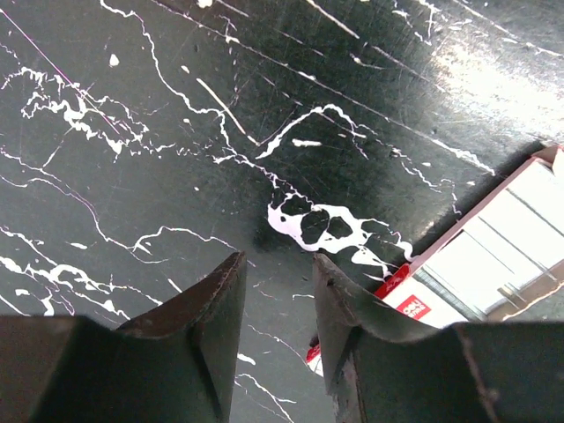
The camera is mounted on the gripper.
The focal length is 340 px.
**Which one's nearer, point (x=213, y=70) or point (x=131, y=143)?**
In the depth comparison of point (x=213, y=70) and point (x=131, y=143), the closer one is point (x=213, y=70).

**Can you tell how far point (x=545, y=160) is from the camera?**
In camera coordinates, point (x=545, y=160) has a depth of 11.0cm.

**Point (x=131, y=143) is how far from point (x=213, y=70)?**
The distance of point (x=213, y=70) from point (x=131, y=143) is about 5.3cm.

